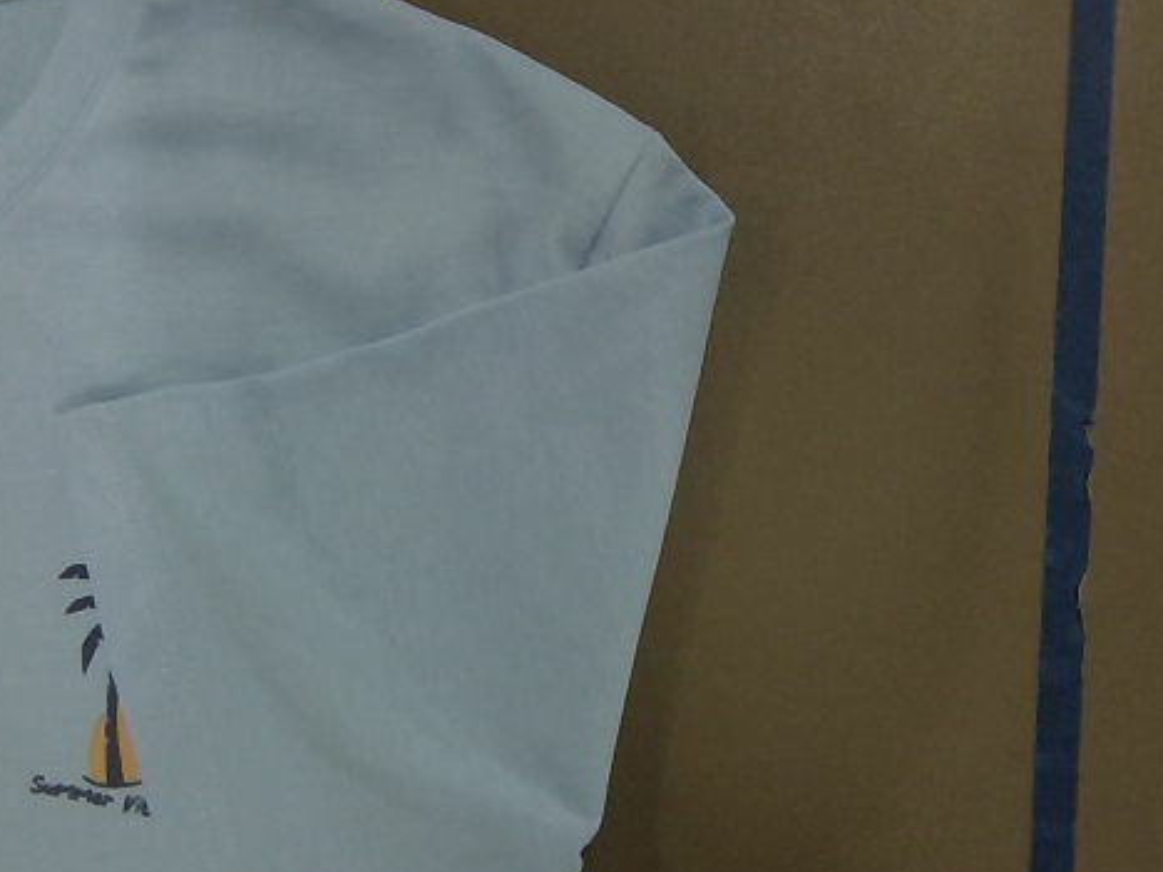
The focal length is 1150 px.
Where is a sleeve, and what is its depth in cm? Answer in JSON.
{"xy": [391, 540], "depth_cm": 29.6}
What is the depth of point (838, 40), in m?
0.282
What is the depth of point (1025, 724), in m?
0.275
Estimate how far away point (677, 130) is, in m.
0.288
